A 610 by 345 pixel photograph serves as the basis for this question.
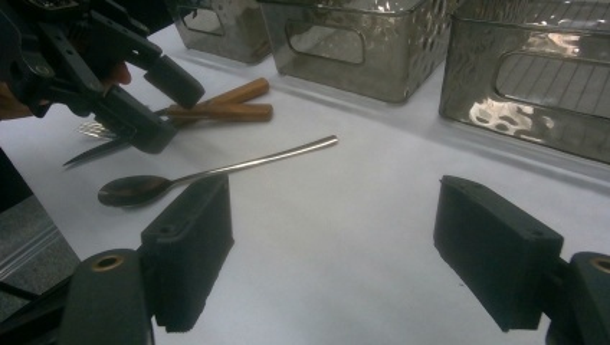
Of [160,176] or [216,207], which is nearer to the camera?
[216,207]

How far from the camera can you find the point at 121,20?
0.738 ft

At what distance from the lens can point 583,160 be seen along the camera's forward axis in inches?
7.63

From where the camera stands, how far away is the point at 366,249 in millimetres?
178

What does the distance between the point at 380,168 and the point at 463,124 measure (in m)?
0.077

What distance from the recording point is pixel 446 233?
94 mm

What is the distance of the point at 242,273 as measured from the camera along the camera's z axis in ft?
0.593

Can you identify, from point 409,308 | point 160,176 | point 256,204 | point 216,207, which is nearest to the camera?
point 216,207

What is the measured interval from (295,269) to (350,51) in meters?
0.178

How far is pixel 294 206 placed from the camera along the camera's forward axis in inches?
8.24

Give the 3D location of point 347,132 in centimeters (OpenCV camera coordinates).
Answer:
(3.5, -3.2, 25.3)

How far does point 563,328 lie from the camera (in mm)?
61

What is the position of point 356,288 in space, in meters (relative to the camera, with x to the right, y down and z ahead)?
(0.027, 0.061, 0.164)

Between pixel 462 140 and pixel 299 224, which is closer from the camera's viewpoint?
pixel 299 224

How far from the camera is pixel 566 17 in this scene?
315 mm

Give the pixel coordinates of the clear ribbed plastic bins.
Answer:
[517, 65]

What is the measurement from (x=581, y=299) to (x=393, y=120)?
0.688 ft

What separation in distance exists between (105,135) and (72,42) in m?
0.125
